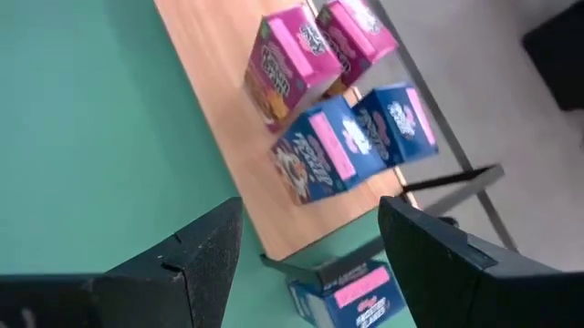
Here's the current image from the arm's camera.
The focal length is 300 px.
Q1. I'd like the distance from the camera to the blue box @ (342, 293). Report lengths in centimetres. Answer in a sentence.
A1. I'd say 26.0 centimetres.

Q2. Is the point at (505, 240) at less than 300 centimetres from the camera? Write 1 for yes and 0 for no.
A2. 1

Q3. How far is the point at (20, 29) from me, looking through this camera? Report lengths in centimetres. Answer in a sentence.
A3. The point at (20, 29) sits about 33.4 centimetres away.

Q4. How far back from the lens is the point at (514, 59)? Report lengths in centimetres. Tell me briefly.
A4. Roughly 201.4 centimetres from the viewpoint.

Q5. whats closer to the camera the point at (556, 150) or the point at (342, 177)
Answer in a sentence.
A5. It's the point at (342, 177).

Q6. the depth at the point at (18, 104)? Report lengths in centimetres. Tell me briefly.
A6. Close to 31.7 centimetres.

Q7. I want to know how far the point at (562, 306) is from the camera. Report lengths in centimetres. Tell me briefly.
A7. Around 4.3 centimetres.

